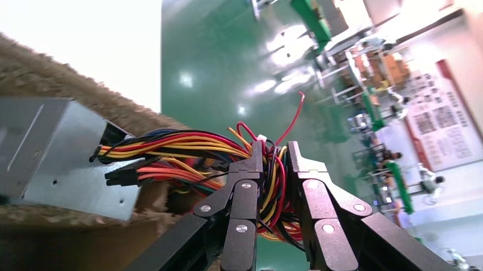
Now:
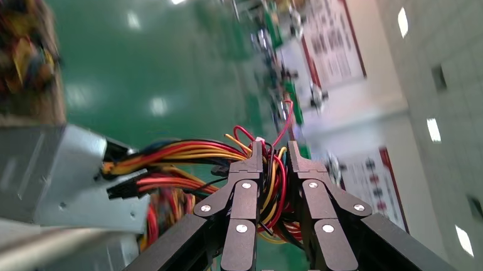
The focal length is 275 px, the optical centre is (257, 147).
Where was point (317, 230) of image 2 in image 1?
on the gripper
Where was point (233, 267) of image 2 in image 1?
on the gripper
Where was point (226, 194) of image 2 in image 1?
on the gripper
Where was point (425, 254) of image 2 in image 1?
on the gripper
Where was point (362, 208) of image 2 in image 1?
on the gripper
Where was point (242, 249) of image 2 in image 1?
on the gripper
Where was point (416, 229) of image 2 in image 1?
out of view
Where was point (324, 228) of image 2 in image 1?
on the gripper
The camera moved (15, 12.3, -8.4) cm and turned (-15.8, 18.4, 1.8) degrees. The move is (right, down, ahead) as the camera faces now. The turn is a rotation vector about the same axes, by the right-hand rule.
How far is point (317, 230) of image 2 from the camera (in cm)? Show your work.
Same point in image 1: it moves with the camera, so can't triangulate
Depth by eye ~ 8.7 cm
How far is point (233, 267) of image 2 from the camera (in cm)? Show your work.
Same point in image 1: it moves with the camera, so can't triangulate
Depth by eye ~ 7.4 cm
